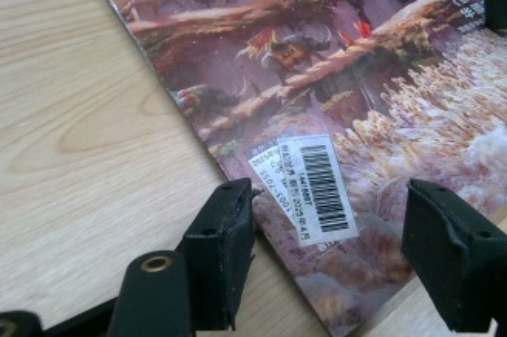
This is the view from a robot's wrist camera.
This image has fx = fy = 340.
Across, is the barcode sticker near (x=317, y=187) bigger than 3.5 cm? no
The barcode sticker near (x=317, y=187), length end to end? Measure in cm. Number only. 3
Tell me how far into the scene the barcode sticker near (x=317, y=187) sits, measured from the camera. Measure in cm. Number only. 10
